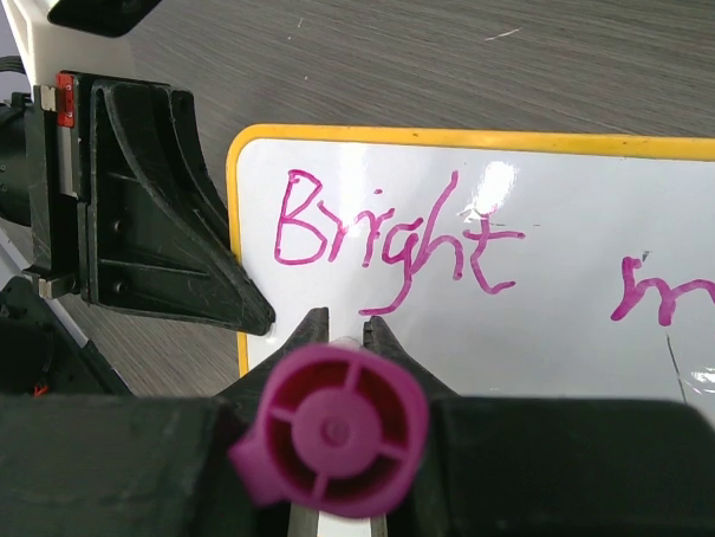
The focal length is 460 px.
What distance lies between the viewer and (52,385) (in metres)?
0.367

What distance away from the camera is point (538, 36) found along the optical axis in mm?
316

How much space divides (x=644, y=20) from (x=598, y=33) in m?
0.026

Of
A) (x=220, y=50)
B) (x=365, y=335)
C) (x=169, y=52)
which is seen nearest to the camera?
(x=365, y=335)

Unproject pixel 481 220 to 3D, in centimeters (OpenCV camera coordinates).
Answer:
(4.1, -1.6, 15.5)

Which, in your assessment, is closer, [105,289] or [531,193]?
[531,193]

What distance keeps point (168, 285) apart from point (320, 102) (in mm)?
221

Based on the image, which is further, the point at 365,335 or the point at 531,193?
the point at 531,193

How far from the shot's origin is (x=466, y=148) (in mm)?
151

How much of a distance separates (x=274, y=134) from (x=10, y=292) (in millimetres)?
391

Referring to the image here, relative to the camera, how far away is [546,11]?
32.0cm

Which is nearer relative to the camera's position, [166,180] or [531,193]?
[531,193]

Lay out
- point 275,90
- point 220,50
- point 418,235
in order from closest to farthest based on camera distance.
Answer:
1. point 418,235
2. point 275,90
3. point 220,50

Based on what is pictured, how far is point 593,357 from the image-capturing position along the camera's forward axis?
0.148 meters

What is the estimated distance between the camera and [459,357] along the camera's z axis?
0.171m

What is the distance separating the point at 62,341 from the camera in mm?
382

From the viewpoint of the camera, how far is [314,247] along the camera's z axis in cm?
19.0

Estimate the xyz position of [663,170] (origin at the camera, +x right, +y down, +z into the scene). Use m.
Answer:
(0.085, -0.027, 0.127)

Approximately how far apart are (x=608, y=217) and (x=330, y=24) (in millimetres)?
339

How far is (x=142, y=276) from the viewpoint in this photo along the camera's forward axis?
21.1 centimetres

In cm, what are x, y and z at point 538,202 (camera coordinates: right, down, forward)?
(5.7, -2.1, 14.5)

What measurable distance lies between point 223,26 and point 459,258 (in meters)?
0.408
